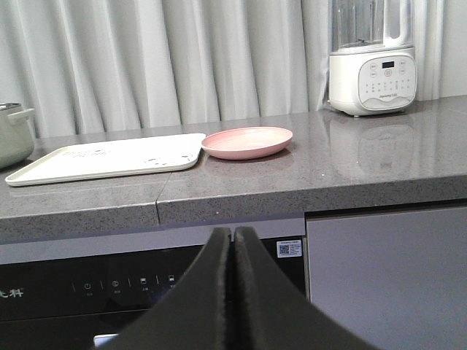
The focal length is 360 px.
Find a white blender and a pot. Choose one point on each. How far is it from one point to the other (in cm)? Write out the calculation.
White blender: pixel (372, 58), depth ≈ 89.9 cm
Pot: pixel (17, 142), depth ≈ 83.4 cm
Offset in the image plane ≈ 86.5 cm
Depth offset = 89.9 - 83.4 = 6.5 cm
Total distance = sqrt(offset in the image plane^2 + depth offset^2) = sqrt(86.5^2 + 6.5^2) = 86.7 cm
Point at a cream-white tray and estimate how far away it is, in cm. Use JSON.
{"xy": [153, 160], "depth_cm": 76.6}
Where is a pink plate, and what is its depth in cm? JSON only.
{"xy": [257, 141], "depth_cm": 81.7}
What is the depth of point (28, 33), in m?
1.086
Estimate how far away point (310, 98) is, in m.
1.153
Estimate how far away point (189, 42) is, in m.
1.115
